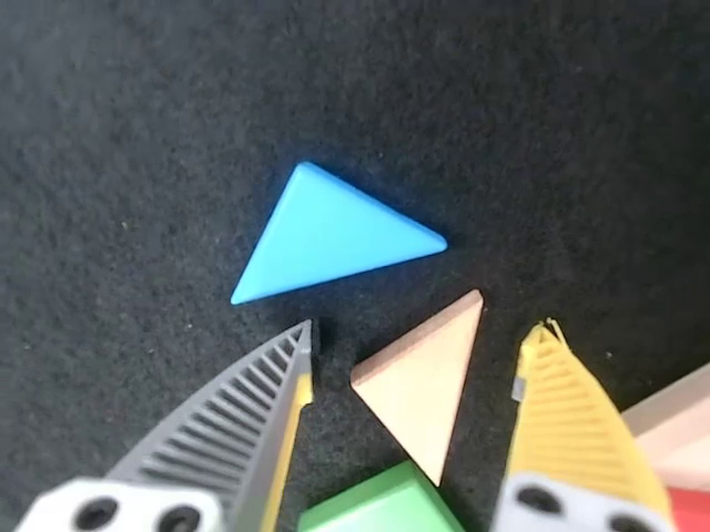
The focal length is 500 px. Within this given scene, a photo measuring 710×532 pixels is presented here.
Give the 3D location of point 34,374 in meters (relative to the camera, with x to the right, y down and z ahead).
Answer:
(-0.076, 0.028, 0.125)

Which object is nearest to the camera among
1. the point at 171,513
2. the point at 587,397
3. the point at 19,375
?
the point at 171,513

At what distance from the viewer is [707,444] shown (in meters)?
0.11

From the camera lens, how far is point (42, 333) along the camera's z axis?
4.76 inches

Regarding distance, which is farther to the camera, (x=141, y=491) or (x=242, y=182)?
(x=242, y=182)

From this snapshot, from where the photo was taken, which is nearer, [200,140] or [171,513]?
[171,513]

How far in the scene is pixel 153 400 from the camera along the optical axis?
127 millimetres

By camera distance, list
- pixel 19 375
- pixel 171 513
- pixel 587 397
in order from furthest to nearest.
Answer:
pixel 19 375
pixel 587 397
pixel 171 513

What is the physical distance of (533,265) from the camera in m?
0.11

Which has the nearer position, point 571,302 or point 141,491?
point 141,491

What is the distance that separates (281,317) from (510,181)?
59mm

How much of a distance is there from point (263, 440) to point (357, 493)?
54 mm

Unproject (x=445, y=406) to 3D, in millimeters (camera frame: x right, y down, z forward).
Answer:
(24, 35, 119)

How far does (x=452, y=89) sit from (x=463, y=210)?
0.03m

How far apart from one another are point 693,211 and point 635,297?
0.071 feet

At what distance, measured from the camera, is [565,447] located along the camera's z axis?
0.09 meters

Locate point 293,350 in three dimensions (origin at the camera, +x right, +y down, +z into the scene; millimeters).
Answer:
(-11, 20, 111)

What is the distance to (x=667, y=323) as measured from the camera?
114 millimetres

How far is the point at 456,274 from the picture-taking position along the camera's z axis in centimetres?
11.3

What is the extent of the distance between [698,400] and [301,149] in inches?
3.89

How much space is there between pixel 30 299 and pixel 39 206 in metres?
0.02

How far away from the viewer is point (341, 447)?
13.0 cm

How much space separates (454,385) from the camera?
0.384 feet
